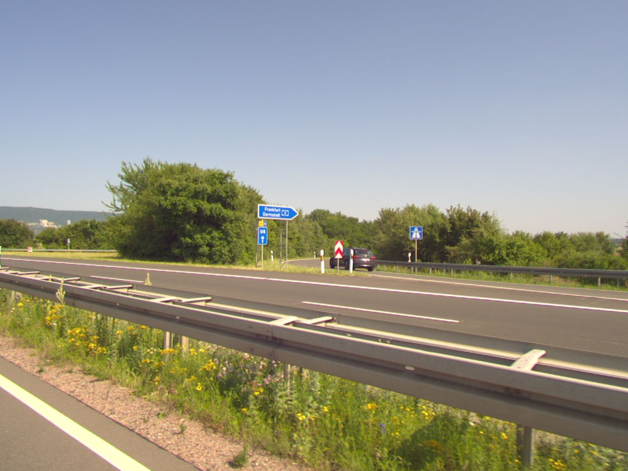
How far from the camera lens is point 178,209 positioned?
28.6 meters

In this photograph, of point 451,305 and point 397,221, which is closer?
point 451,305

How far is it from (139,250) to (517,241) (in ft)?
93.0

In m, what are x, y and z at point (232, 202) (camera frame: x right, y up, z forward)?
(-5.63, 2.24, 30.27)

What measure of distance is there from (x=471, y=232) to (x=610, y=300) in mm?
21035

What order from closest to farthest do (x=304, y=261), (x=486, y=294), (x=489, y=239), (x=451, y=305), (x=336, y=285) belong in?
(x=451, y=305) < (x=486, y=294) < (x=336, y=285) < (x=489, y=239) < (x=304, y=261)

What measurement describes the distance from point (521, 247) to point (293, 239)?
43.2 meters

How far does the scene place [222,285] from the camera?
1567cm

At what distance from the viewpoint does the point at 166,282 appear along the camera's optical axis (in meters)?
16.3

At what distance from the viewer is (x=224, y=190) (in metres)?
29.5

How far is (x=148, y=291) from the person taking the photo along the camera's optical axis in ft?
45.8

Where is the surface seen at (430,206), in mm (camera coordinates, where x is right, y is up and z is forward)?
(9999, 2442, 38247)

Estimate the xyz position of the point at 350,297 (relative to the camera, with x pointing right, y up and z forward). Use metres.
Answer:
(0.99, -1.64, 12.10)

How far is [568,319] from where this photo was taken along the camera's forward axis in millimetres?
8912

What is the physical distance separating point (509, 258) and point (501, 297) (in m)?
16.9

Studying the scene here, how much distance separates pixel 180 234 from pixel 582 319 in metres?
25.7

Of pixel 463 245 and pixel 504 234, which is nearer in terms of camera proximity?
pixel 504 234

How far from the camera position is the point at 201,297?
40.9ft

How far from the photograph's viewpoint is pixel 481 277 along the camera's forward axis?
23372 millimetres

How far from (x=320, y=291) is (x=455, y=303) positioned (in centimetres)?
406

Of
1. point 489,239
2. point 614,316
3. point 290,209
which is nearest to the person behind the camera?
point 614,316

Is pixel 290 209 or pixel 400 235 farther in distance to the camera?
pixel 400 235

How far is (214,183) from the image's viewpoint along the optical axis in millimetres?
30062
